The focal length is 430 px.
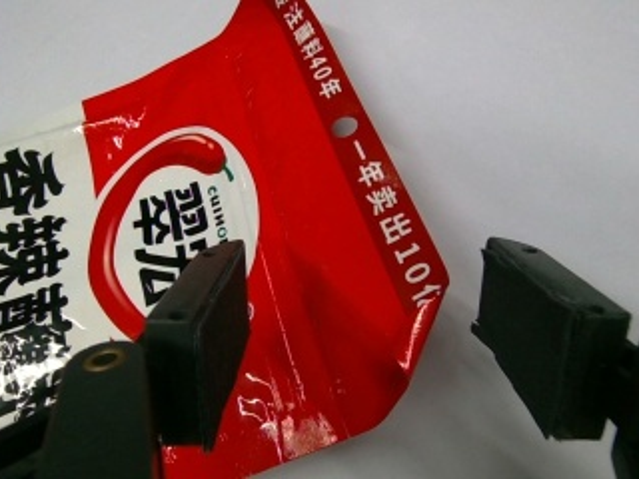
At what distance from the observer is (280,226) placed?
12.6 cm

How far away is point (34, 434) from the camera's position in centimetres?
6.3

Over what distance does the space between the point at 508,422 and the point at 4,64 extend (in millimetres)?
260

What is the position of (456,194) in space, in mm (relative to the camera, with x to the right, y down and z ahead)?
(42, -14, 133)

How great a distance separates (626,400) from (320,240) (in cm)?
7.4

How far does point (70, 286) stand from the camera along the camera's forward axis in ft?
0.469

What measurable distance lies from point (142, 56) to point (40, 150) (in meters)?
0.061

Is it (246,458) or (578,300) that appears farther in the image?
(246,458)

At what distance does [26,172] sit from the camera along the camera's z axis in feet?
0.531

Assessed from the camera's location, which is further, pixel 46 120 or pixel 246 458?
pixel 46 120

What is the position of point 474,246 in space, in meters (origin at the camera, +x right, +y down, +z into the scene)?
(0.045, 0.002, 0.125)

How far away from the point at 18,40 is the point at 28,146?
9.2 centimetres

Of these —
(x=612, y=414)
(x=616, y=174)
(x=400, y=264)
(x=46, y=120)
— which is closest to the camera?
(x=612, y=414)

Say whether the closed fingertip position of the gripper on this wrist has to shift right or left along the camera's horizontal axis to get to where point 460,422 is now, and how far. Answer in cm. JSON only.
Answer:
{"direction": "right", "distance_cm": 2.4}

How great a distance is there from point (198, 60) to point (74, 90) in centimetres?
6.4

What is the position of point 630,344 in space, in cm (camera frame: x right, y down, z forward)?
(4.9, 1.7, 6.7)

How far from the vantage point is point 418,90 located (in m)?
0.152

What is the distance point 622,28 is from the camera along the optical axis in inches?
5.69

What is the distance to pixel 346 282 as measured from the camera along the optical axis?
109mm

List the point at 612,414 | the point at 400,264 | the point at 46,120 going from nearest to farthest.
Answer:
the point at 612,414
the point at 400,264
the point at 46,120

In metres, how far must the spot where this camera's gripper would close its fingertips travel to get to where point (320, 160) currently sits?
0.037

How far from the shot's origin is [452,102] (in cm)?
14.7

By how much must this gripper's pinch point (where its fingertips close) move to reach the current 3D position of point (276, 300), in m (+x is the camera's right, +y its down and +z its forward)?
(-0.023, 0.008, 0.005)

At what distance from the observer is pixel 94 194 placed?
0.160 m

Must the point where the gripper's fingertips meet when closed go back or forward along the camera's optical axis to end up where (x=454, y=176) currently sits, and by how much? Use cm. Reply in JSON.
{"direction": "forward", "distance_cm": 2.4}

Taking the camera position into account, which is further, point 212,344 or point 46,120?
point 46,120

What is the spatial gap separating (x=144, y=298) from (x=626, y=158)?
15.3 cm
